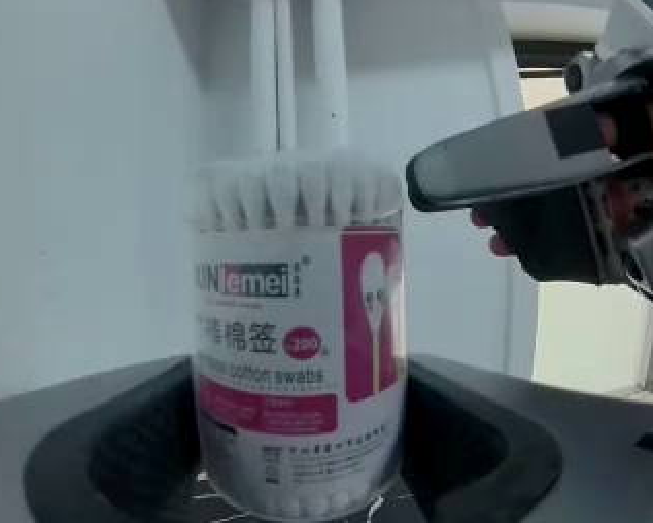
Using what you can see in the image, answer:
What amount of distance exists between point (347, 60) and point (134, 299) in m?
1.056

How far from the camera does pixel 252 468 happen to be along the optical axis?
0.069 meters

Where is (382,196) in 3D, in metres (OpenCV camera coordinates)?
(0.012, -0.014, 0.067)

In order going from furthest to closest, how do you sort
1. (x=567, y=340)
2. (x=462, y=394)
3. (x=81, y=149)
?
(x=567, y=340)
(x=81, y=149)
(x=462, y=394)

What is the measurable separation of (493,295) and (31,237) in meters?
1.286

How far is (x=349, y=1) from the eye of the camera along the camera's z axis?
37.63 inches

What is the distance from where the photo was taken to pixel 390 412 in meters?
0.076

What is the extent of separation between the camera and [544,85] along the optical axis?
3.803 feet

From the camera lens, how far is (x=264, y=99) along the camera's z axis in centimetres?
80.9

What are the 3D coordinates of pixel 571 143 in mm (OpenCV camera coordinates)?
(90, -39, 93)

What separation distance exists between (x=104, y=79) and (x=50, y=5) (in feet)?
0.713

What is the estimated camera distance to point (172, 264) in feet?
2.985

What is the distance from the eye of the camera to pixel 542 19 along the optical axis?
0.948 meters

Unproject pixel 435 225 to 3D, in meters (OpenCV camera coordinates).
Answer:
(0.374, -0.116, 1.039)

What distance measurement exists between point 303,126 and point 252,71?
0.786 ft

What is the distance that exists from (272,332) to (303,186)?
3.0 cm

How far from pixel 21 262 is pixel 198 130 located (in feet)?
2.650

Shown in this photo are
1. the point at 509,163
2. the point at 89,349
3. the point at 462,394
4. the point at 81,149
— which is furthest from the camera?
the point at 89,349

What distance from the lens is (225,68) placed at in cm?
104.2

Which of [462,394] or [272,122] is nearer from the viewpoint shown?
[462,394]

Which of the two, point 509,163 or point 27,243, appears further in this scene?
point 27,243

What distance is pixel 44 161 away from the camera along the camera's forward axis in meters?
0.438
